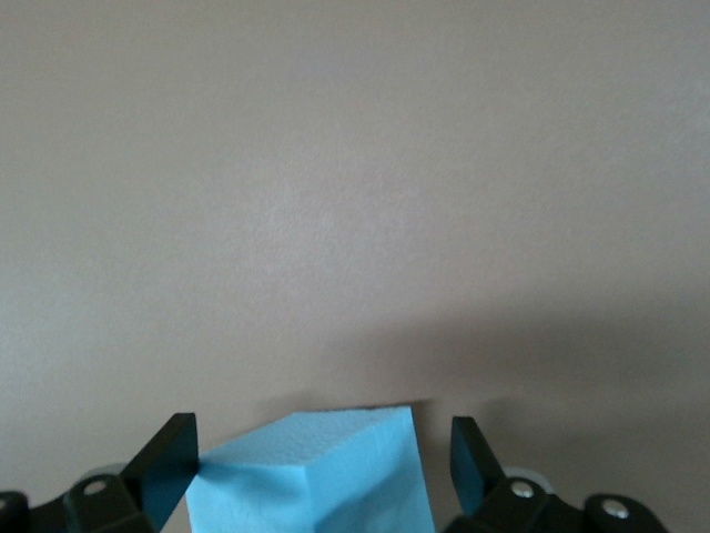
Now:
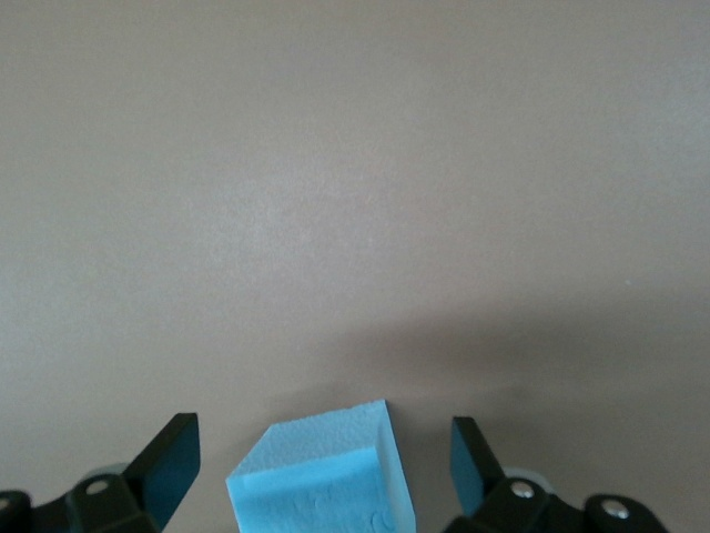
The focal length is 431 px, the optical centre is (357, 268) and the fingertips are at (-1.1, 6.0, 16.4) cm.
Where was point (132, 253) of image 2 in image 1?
[139, 245]
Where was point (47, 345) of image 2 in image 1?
[52, 348]
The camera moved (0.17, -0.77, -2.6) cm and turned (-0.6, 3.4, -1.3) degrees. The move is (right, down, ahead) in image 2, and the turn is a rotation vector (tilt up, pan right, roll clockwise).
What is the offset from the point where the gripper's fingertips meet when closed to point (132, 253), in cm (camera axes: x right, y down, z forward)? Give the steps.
Match in image 1: (139, 245)
Lens distortion: small
With the camera's turn undone = (139, 245) rotated by (0.6, -3.4, 1.3) degrees = (106, 234)
Parallax in x = 106 - 132 = -26 px
Pixels from centre = 106 - 357 = -251 px
Depth = (focal length * move right - pixels from centre * move ahead) / parallax = (431 * 0.17 - (-251) * (-2.6)) / (-26) = (73.27 - 652.6) / (-26) = -579.33 / (-26) = 22.3 cm
Right of the camera ≈ -11.8 cm
Down from the camera ≈ -0.8 cm
Offset = (right, down, depth) - fingertips = (-11.8, -0.8, 22.3) - (-1.1, 6.0, 16.4) = (-10.7, -6.8, 5.9) cm
Would the fingertips close on that exact spot? no
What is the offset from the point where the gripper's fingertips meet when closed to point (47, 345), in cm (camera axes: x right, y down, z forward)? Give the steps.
Match in image 1: (52, 348)
Lens distortion: small
With the camera's turn undone = (52, 348) rotated by (0.6, -3.4, 1.3) degrees = (11, 339)
Parallax in x = 11 - 47 = -36 px
Pixels from centre = 11 - 357 = -346 px
Depth = (focal length * move right - pixels from centre * move ahead) / parallax = (431 * 0.17 - (-346) * (-2.6)) / (-36) = (73.27 - 899.6) / (-36) = -826.33 / (-36) = 23.0 cm
Right of the camera ≈ -16.8 cm
Down from the camera ≈ 4.2 cm
Offset = (right, down, depth) - fingertips = (-16.8, 4.2, 23.0) - (-1.1, 6.0, 16.4) = (-15.7, -1.8, 6.6) cm
Would the fingertips close on that exact spot? no
